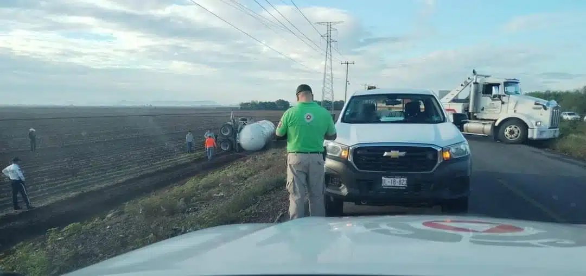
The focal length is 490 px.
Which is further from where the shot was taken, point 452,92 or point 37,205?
point 452,92

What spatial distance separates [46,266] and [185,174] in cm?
1747

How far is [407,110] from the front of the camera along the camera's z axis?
316 inches

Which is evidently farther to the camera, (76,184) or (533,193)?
(76,184)

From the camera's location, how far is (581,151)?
57.7ft

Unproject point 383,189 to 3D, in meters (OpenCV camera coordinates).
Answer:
(1.19, 0.68, 6.46)

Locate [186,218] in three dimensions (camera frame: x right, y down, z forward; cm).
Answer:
(-198, 149, 915)

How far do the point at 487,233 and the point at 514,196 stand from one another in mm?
7044

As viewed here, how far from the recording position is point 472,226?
3.20 m

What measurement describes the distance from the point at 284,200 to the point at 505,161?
8604 mm

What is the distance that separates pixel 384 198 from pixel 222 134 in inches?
1125

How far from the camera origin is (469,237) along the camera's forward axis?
8.86 ft

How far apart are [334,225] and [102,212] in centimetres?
1493

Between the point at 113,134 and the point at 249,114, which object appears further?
the point at 249,114

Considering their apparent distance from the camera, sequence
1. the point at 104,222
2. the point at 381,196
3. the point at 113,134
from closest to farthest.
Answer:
the point at 381,196, the point at 104,222, the point at 113,134

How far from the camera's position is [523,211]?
793 cm

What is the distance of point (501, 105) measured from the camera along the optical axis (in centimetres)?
2186

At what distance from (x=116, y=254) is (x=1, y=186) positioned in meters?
17.8

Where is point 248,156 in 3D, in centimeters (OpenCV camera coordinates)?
(-282, 116, 3148)

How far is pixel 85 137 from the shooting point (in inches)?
1759

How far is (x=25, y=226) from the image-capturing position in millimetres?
14945

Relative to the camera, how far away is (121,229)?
9.89 meters

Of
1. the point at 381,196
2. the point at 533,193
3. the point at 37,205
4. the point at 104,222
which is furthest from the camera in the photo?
the point at 37,205
